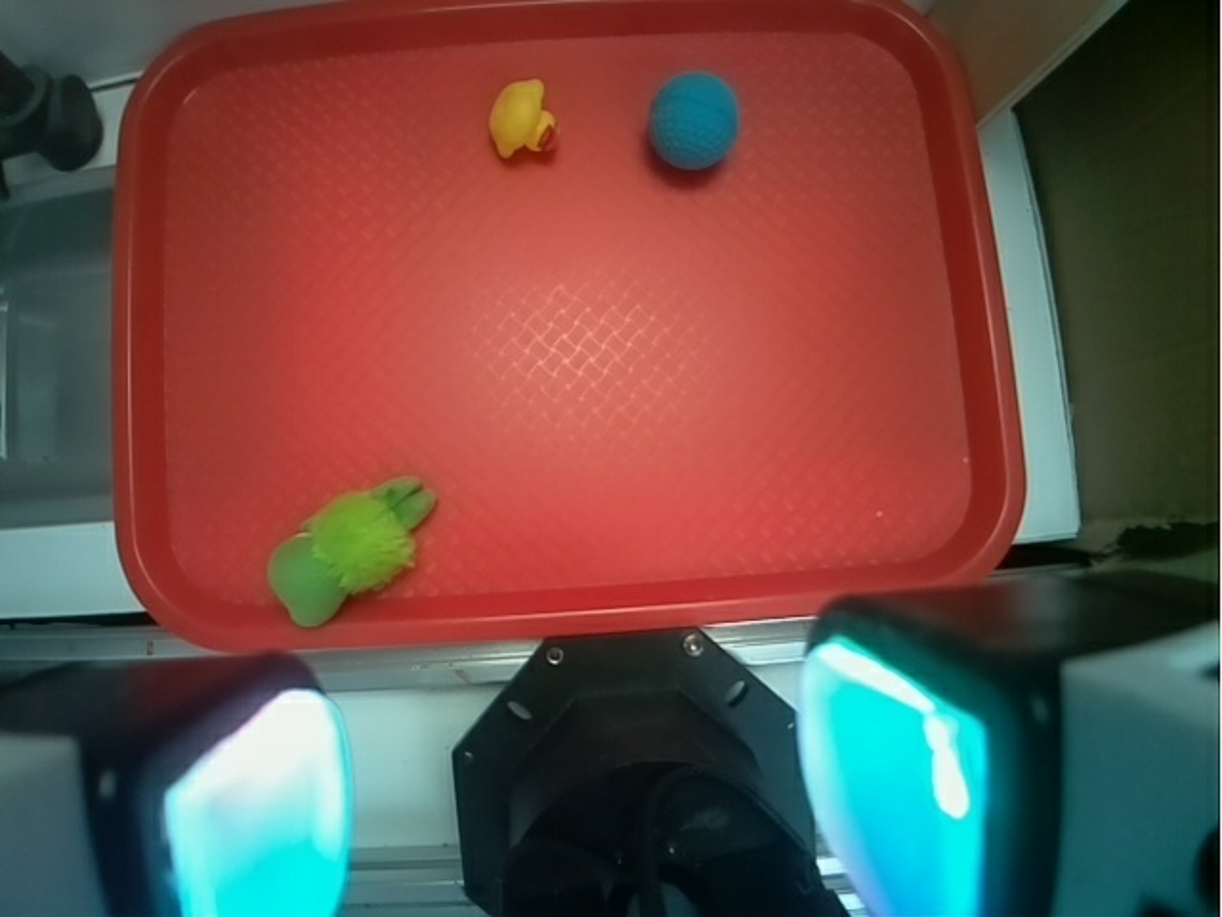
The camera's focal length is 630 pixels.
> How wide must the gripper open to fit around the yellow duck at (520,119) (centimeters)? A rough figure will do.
Around 3 cm across.
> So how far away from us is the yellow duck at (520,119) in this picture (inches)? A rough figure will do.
Around 11 in.
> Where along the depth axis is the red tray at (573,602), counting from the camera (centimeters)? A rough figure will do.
That's 27 cm.
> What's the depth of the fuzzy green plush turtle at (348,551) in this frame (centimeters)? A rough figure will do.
Roughly 26 cm from the viewpoint.
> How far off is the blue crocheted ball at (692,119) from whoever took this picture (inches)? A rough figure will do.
Close to 10 in.
